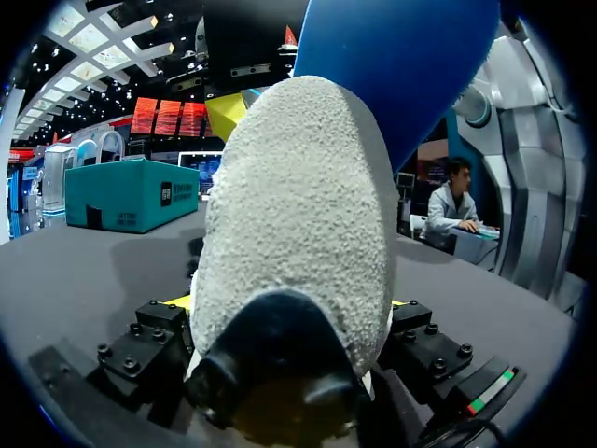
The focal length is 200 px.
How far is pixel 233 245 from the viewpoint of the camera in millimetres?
52

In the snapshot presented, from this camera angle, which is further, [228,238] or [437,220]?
[437,220]

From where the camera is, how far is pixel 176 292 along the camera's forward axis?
0.490 feet

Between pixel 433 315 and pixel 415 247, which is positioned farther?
pixel 415 247

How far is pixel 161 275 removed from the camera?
6.76 inches

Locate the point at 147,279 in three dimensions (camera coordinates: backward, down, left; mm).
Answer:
(-158, 58, 149)

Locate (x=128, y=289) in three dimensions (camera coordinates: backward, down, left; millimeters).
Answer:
(-130, 62, 154)

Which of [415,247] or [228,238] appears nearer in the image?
[228,238]

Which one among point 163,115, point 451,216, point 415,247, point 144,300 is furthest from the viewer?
point 163,115

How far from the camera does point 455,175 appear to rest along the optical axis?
1.111m

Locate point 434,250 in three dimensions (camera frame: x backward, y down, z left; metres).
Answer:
(-0.344, 0.059, -0.307)

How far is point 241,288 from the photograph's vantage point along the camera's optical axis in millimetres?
49

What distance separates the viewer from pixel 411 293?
0.577 ft

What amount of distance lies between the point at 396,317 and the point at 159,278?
0.206 meters

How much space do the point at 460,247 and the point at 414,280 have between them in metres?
1.033

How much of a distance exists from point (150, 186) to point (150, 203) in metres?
0.033

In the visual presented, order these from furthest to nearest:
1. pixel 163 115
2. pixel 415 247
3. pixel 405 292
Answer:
pixel 163 115, pixel 415 247, pixel 405 292

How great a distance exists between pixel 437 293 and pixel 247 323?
0.730 ft

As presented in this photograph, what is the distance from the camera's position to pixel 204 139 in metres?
4.643

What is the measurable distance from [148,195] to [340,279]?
1.294 feet

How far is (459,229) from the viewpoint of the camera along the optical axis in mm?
913

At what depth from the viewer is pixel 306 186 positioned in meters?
0.054

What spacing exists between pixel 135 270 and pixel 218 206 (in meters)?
0.201
